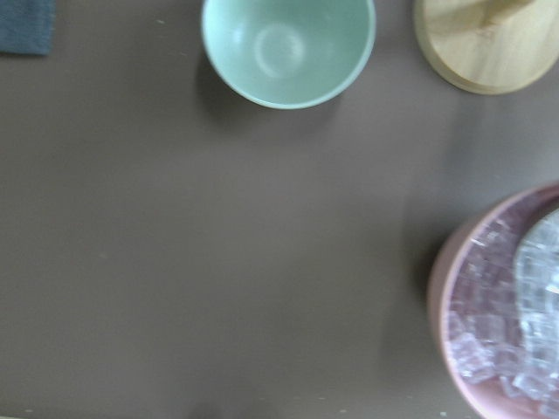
The distance between the lens and pixel (68, 324) is 36 centimeters.
Pixel (71, 379) has a depth from the camera of 37 centimeters.
Pixel (390, 250) lies at roughly 38 centimeters from the camera.
The depth at pixel (450, 34) is 37 centimeters.
Measured from the camera, pixel (79, 14) is 36 centimeters away.
The image puts pixel (405, 35) at a depth of 38 centimeters.
